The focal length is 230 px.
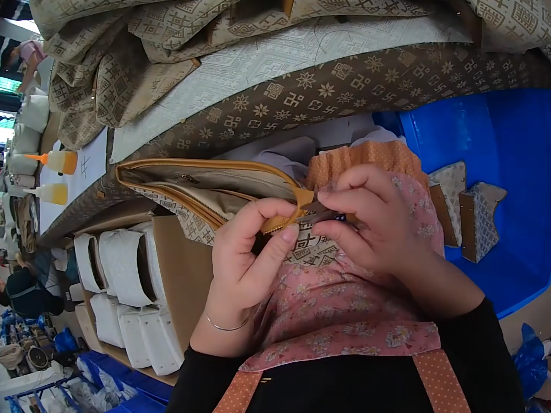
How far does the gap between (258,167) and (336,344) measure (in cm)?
20.1

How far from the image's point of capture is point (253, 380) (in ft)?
0.634

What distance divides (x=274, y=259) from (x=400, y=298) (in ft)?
0.810

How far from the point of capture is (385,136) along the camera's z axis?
381 millimetres

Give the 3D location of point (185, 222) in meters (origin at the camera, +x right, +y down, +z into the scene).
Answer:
(-0.176, 0.031, 0.434)

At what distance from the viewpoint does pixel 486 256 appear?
648 mm

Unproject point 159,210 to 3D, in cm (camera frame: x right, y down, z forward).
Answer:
(-32.6, 1.3, 59.3)

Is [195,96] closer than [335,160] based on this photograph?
Yes

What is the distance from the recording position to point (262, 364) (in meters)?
0.220

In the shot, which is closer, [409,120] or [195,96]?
[195,96]

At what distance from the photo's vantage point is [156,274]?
62.9 centimetres

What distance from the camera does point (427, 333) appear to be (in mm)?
180

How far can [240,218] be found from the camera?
0.187 metres

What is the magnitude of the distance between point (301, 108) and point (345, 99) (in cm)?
6.4

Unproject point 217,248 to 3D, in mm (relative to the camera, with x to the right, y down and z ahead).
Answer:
(-50, 36, 194)

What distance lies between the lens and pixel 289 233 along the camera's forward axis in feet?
0.640

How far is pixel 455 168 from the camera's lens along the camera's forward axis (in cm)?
67.5

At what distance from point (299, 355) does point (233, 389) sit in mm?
81

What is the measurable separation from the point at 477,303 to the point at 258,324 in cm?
36.0

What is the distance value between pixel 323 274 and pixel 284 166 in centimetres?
21.1
